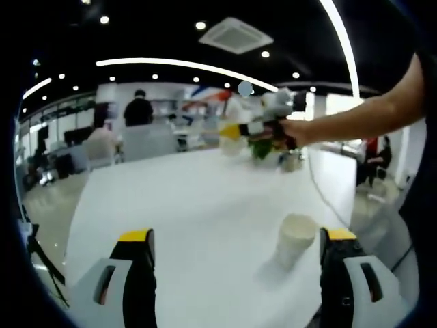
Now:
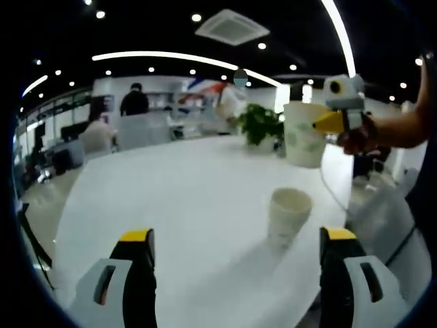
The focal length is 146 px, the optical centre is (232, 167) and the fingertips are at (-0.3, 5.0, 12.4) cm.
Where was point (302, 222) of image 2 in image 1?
[307, 246]
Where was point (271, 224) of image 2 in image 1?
[276, 239]
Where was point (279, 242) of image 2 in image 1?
[284, 258]
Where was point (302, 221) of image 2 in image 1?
[306, 246]
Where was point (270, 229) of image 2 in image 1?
[275, 245]
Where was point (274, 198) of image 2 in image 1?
[283, 219]
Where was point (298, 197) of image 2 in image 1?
[306, 221]
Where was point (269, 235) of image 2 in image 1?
[274, 251]
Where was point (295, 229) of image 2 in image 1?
[300, 252]
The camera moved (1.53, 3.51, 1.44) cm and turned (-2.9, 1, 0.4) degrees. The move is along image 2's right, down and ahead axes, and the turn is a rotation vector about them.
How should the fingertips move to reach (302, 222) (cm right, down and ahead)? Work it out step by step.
Match in image 1: (307, 246)
Lens distortion: too large to triangulate
Estimated depth ≈ 19.9 cm
Right of the camera ≈ 11.0 cm
Down from the camera ≈ 8.6 cm
From the fingertips = (right, down, depth) - fingertips = (11.0, 8.6, 19.9) - (-0.3, 5.0, 12.4) = (11.3, 3.6, 7.5) cm
If I closed now, would that point be between the fingertips? no
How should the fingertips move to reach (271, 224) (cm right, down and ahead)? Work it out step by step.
Match in image 1: (276, 239)
Lens distortion: too large to triangulate
Estimated depth ≈ 22.7 cm
Right of the camera ≈ 6.5 cm
Down from the camera ≈ 9.5 cm
From the fingertips = (right, down, depth) - fingertips = (6.5, 9.5, 22.7) - (-0.3, 5.0, 12.4) = (6.8, 4.5, 10.3) cm
If I closed now, would that point be between the fingertips? no
